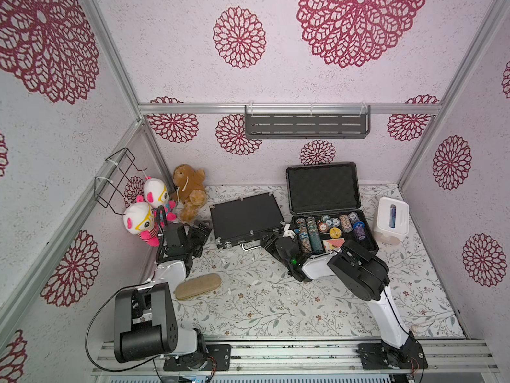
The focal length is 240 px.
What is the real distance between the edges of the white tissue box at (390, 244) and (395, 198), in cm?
21.2
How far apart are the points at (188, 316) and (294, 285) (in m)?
0.390
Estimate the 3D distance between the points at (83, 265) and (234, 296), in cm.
47.5
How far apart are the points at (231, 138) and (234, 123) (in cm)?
7.3
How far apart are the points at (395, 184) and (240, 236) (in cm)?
85.5
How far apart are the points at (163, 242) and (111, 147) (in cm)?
40.8
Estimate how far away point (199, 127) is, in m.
1.027
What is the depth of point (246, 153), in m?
1.135
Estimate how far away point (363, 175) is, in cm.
124.3
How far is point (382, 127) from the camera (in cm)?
103.8
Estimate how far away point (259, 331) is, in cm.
81.0
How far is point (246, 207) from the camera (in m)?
1.084
